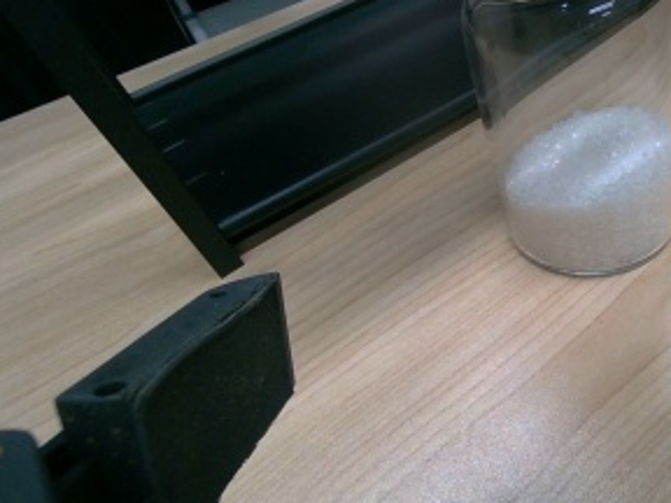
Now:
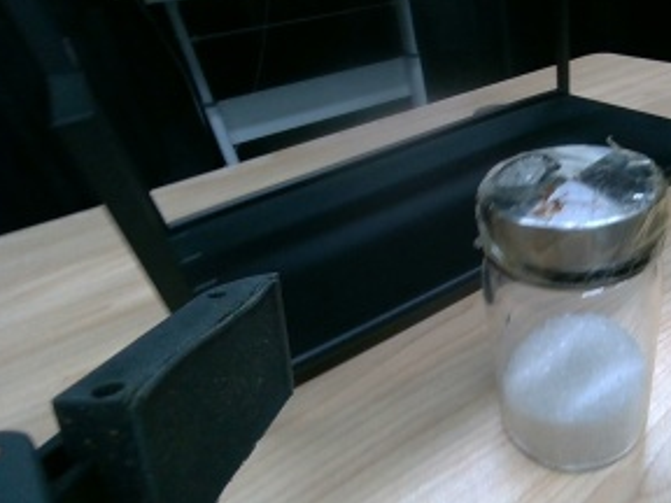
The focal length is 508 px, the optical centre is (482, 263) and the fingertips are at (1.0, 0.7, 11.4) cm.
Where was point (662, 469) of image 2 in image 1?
out of view
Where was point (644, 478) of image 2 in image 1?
out of view
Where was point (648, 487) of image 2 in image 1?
out of view
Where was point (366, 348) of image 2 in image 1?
[355, 186]
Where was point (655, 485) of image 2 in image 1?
out of view
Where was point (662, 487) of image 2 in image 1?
out of view
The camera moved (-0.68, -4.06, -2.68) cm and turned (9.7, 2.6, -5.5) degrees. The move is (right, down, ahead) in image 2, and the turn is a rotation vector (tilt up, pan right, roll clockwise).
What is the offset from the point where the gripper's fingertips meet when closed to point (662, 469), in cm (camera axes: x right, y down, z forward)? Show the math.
In image 1: out of view, so can't triangulate
Estimated depth: about 17.7 cm
Right of the camera = (x - centre x) * depth / focal length = (662 - 482) * 17.7 / 508 = 6.3 cm
Down from the camera = (y - centre y) * depth / focal length = (469 - 263) * 17.7 / 508 = 7.2 cm
From the fingertips = (right, down, depth) - fingertips = (6.3, 7.2, 17.7) - (1.0, 0.7, 11.4) = (5.3, 6.5, 6.3) cm
Between the fingers? no
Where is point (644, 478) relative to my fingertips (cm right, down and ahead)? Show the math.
In image 1: out of view, so can't triangulate
Estimated depth: about 17.5 cm
Right of the camera = (x - centre x) * depth / focal length = (644 - 482) * 17.5 / 508 = 5.6 cm
Down from the camera = (y - centre y) * depth / focal length = (478 - 263) * 17.5 / 508 = 7.4 cm
From the fingertips = (right, down, depth) - fingertips = (5.6, 7.4, 17.5) - (1.0, 0.7, 11.4) = (4.6, 6.7, 6.1) cm
Between the fingers? no
